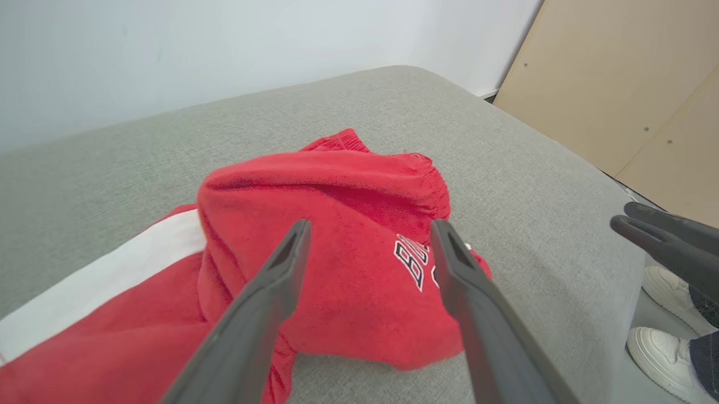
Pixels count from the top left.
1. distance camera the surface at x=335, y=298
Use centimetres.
13.5 centimetres
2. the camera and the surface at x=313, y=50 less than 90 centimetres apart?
yes
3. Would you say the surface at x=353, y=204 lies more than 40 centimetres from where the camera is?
no
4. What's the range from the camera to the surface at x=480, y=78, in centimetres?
111.6 centimetres
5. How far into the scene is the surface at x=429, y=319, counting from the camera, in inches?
6.0 inches
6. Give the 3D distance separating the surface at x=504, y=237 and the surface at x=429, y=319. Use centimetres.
16.3 centimetres
